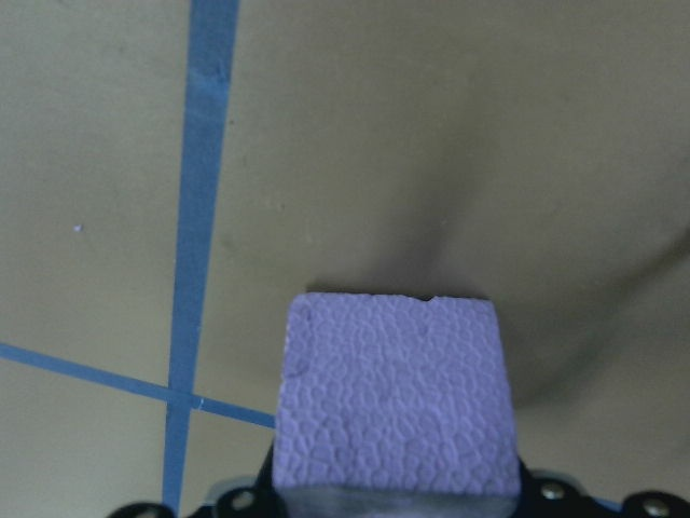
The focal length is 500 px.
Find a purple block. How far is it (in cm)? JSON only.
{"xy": [396, 393], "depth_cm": 12.6}
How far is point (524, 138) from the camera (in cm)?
13.1
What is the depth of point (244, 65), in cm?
12.8
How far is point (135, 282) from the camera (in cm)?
18.6
